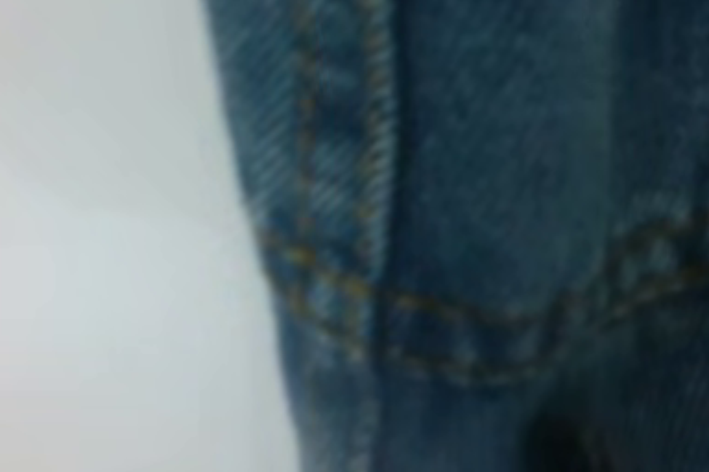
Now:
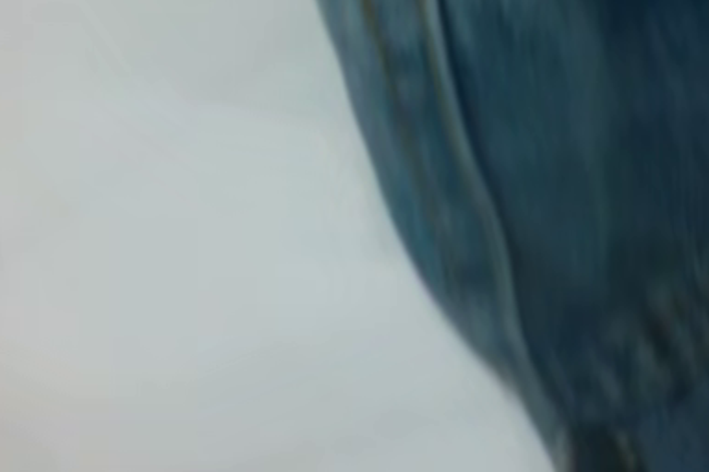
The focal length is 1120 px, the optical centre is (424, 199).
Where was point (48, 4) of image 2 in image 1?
out of view
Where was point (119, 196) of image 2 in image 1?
out of view
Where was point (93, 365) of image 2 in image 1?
out of view
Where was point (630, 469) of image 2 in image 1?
on the gripper
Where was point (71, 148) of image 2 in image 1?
out of view
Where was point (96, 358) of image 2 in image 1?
out of view
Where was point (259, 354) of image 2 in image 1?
out of view
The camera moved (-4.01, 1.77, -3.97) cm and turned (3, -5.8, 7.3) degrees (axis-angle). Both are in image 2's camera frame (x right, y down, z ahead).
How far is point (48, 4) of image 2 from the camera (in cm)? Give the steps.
Same point in image 1: out of view, so can't triangulate
Estimated depth ≈ 18.9 cm
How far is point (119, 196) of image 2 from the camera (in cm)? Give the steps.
Same point in image 1: out of view, so can't triangulate
Estimated depth ≈ 19.8 cm
